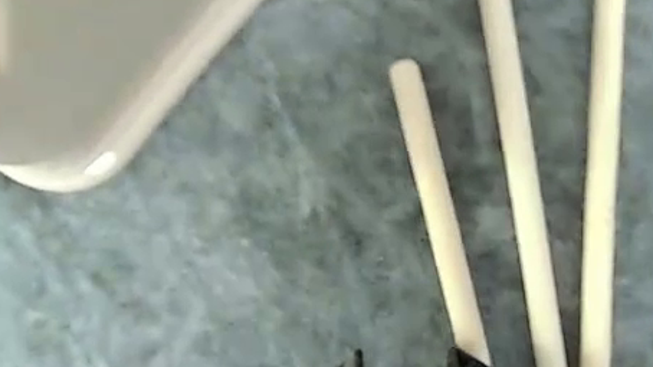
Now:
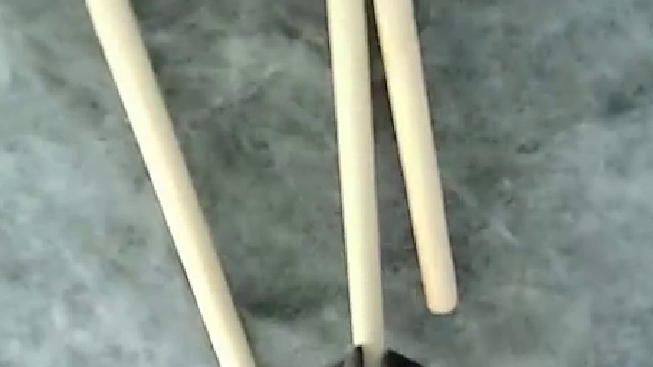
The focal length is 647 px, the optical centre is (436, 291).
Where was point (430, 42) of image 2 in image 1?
[640, 232]
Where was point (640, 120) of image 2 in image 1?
out of view
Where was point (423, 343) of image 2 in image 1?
out of view
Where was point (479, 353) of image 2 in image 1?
out of view
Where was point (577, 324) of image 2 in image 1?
out of view
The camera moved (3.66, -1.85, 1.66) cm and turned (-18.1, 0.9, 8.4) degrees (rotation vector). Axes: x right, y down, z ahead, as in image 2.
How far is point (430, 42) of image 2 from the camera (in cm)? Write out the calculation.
Match in image 1: (640, 232)
Lens distortion: small
Corrected for the turn = (640, 232) rotated by (18.1, -0.9, -8.4) degrees = (619, -19)
Disparity in x = 619 - 430 = 189 px
Pixels from centre = 619 - 436 = 183 px
Depth = (focal length × move right - pixels from centre × move ahead) / disparity = (647 × 3.66 - 183 × 1.66) / 189 = (2368.02 - 303.78) / 189 = 2064.24 / 189 = 10.9 cm
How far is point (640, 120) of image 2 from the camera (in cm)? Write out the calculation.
Match in image 1: out of view, so can't triangulate
Depth ≈ 11.4 cm
